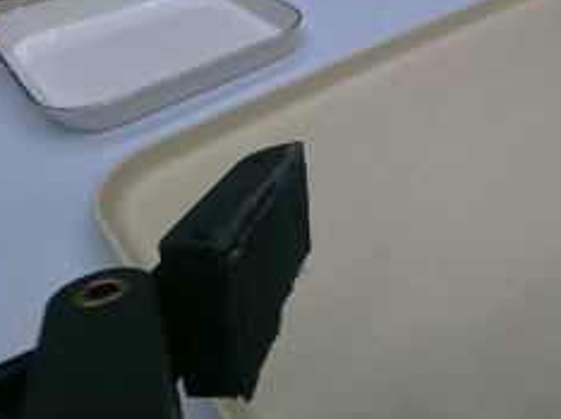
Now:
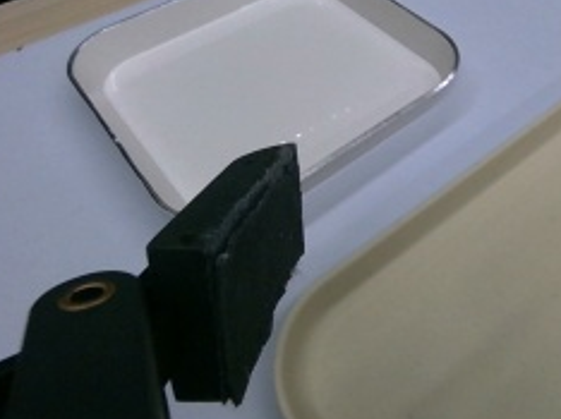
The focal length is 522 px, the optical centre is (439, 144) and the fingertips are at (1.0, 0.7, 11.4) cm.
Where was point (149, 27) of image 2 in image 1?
[60, 10]
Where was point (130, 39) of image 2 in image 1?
[41, 17]
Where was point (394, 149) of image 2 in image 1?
[240, 83]
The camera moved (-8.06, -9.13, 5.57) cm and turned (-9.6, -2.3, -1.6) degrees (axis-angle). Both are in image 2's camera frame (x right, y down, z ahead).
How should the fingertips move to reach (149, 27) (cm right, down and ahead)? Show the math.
Match in image 1: (60, 10)
Lens distortion: small
Corrected for the turn = (60, 10) rotated by (9.6, 2.3, 1.6) degrees = (75, -94)
Disparity in y = -94 − 27 = -121 px
Pixels from centre = -94 − 144 = -238 px
Depth = (focal length × move down − pixels from centre × move ahead) / disparity = (522 × (-9.13) − (-238) × 5.57) / (-121) = (-4765.86 − (-1325.66)) / (-121) = -3440.2 / (-121) = 28.4 cm
Right of the camera = (x − centre x) × depth / focal length = (149 − 439) × 28.4 / 522 = -15.8 cm
Down from the camera = (y − centre y) × depth / focal length = (27 − 144) × 28.4 / 522 = -6.4 cm
From the fingertips = (right, down, depth) − fingertips = (-15.8, -6.4, 28.4) − (1.0, 0.7, 11.4) = (-16.8, -7.1, 17.0) cm
Would closing now pinch that exact spot? no
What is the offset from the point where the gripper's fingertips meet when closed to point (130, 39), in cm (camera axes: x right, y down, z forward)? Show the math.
Match in image 1: (41, 17)
Lens distortion: small
Corrected for the turn = (41, 17) rotated by (9.6, 2.3, 1.6) degrees = (56, -86)
Disparity in y = -86 − 39 = -125 px
Pixels from centre = -86 − 144 = -230 px
Depth = (focal length × move down − pixels from centre × move ahead) / disparity = (522 × (-9.13) − (-230) × 5.57) / (-125) = (-4765.86 − (-1281.1)) / (-125) = -3484.76 / (-125) = 27.9 cm
Right of the camera = (x − centre x) × depth / focal length = (130 − 439) × 27.9 / 522 = -16.5 cm
Down from the camera = (y − centre y) × depth / focal length = (39 − 144) × 27.9 / 522 = -5.6 cm
From the fingertips = (right, down, depth) − fingertips = (-16.5, -5.6, 27.9) − (1.0, 0.7, 11.4) = (-17.5, -6.3, 16.5) cm
Would closing now pinch that exact spot? no
